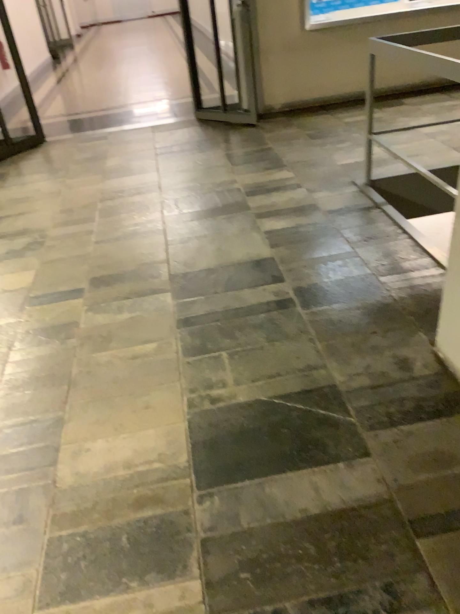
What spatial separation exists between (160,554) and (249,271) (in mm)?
1570

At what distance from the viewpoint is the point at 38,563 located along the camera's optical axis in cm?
146

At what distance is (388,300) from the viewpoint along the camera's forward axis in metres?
2.34

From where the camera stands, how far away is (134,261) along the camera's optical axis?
2.94 metres

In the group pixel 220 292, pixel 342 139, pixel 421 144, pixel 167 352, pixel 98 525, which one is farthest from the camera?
pixel 342 139

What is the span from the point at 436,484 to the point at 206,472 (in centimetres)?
71

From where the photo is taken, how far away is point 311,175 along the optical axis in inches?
150

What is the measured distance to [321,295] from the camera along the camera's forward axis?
2.44m

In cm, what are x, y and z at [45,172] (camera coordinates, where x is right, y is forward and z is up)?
(-165, 459, 115)

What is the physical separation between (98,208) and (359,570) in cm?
302

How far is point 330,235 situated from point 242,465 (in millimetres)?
1670

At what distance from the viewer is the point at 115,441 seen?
1817 millimetres

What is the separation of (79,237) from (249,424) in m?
2.02

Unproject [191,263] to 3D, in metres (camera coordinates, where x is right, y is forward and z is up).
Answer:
(-0.21, 2.84, 0.20)

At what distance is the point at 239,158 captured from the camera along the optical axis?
14.2ft

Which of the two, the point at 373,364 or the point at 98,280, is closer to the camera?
the point at 373,364

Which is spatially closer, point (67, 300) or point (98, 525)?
point (98, 525)

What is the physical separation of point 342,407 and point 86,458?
0.92 metres

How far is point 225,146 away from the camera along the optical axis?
183 inches

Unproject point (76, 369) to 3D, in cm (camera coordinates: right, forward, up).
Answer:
(-65, 218, -30)

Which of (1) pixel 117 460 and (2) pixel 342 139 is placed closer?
(1) pixel 117 460

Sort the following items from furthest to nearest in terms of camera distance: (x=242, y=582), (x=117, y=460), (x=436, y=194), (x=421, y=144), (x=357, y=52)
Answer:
(x=357, y=52) → (x=421, y=144) → (x=436, y=194) → (x=117, y=460) → (x=242, y=582)

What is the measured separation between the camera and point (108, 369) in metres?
2.15
